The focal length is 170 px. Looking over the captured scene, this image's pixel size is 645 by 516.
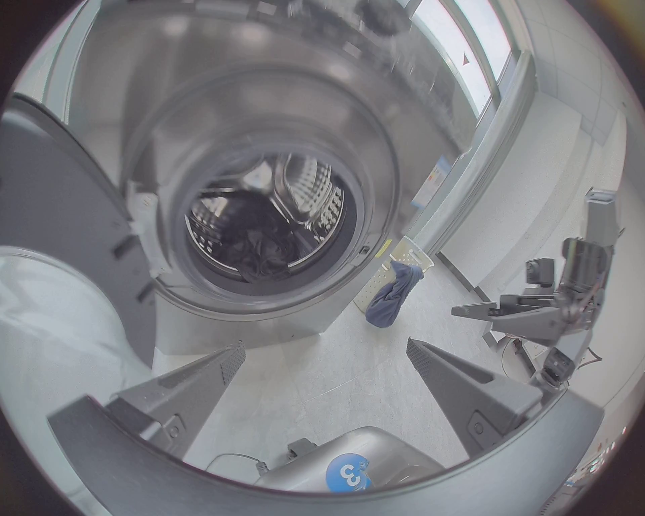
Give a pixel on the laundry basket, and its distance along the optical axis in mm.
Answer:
(412, 253), 972 mm

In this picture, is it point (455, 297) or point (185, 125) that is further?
point (455, 297)

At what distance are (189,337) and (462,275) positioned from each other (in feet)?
8.555

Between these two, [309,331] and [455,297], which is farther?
[455,297]

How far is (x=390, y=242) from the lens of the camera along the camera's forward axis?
384 mm

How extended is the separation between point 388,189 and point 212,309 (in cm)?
40.3

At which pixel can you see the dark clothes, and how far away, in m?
[256,236], 0.422 m

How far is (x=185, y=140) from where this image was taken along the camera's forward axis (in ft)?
0.395

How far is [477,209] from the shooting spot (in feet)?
5.331

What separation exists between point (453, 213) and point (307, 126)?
1.903 metres

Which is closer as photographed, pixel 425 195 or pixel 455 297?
pixel 425 195

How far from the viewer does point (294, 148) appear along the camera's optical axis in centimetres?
17.1

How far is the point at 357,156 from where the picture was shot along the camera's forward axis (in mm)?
209

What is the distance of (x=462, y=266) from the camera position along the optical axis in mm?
1842

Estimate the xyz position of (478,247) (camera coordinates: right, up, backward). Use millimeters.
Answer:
(1907, 129, -1666)

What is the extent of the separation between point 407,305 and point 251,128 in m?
1.227

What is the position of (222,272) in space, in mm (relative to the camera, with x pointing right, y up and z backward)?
(-205, -31, -331)

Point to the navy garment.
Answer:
[392, 296]

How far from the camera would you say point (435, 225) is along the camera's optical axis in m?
1.580

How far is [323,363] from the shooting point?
0.602 metres
